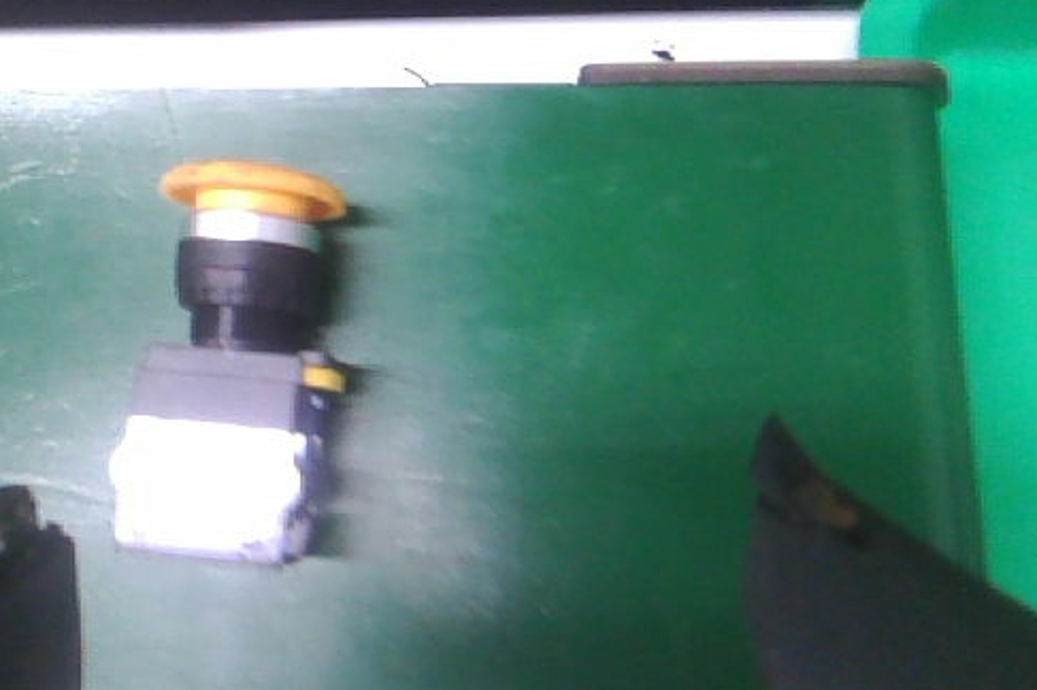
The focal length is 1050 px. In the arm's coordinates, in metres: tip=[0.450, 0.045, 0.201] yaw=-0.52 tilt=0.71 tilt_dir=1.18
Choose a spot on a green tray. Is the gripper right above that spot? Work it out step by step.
Green tray: pixel (976, 3)
Going straight down, the gripper lands at: (462, 592)
Error right in the picture ≈ 0.138 m
Error up in the picture ≈ 0.147 m
Picture right, in the arm's axes = (cos(yaw), sin(yaw)) = (cos(-0.52), sin(-0.52)) = (0.868, -0.497)
Picture up, in the arm's axes = (-sin(yaw), cos(yaw)) = (0.497, 0.868)
Move = error right * picture right + error up * picture up = 0.138 * (0.868, -0.497) + 0.147 * (0.497, 0.868) = (0.193, 0.059) m
Target = tip + move = (0.450, 0.045) + (0.193, 0.059) = (0.643, 0.104) m
Length of the move = sqrt(0.193^2 + 0.059^2) = 0.202 m
Lined up (within 0.02 m)? 0.202 >= 0.02, so no
